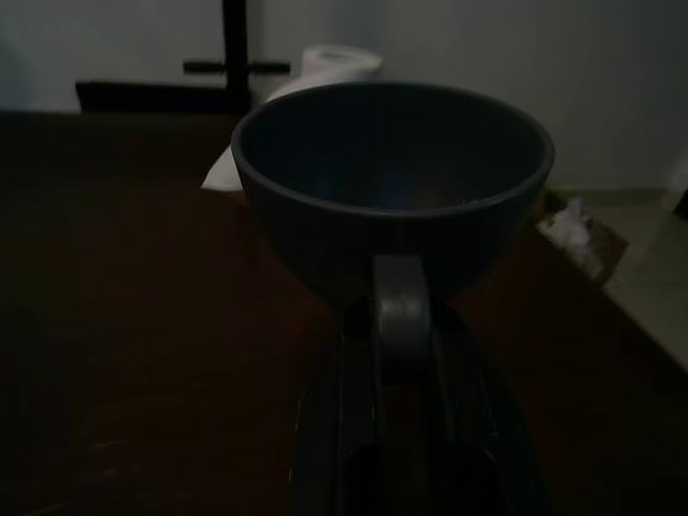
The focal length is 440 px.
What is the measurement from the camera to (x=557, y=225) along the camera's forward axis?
49.46 inches

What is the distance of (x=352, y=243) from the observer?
0.097 m

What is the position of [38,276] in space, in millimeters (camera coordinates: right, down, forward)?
(-172, 13, 243)

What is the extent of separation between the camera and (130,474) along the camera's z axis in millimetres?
158

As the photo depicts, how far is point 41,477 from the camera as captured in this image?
155 millimetres

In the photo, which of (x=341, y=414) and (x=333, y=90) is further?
(x=333, y=90)

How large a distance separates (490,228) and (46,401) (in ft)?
0.618

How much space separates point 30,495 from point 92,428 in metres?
0.027

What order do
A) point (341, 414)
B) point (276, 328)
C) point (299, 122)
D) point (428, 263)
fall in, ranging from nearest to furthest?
point (341, 414) → point (428, 263) → point (299, 122) → point (276, 328)

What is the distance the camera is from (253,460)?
166 millimetres

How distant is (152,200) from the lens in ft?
1.060

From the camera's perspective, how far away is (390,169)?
178 mm

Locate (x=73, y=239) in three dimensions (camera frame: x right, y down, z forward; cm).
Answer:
(-17.2, -0.9, 27.5)

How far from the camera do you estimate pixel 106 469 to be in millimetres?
159

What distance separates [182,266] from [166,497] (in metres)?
0.139

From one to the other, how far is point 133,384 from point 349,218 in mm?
150

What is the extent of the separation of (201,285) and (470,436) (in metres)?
0.207

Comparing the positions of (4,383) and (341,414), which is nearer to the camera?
(341,414)

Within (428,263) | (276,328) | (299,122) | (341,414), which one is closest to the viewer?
(341,414)

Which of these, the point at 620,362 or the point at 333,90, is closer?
the point at 333,90

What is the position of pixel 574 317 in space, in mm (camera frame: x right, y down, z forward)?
(137, 39, 259)

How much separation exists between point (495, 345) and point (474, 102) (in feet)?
0.435

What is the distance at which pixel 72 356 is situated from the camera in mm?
200
